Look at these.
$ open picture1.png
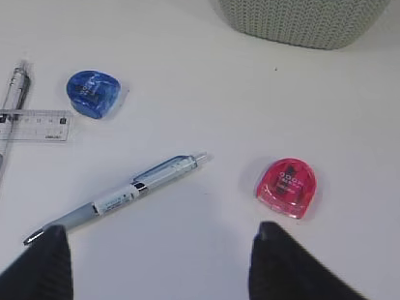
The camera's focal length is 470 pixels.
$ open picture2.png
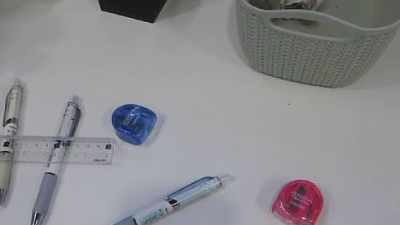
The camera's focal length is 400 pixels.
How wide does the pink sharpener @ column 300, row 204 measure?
The pink sharpener @ column 300, row 204: about 0.039 m.
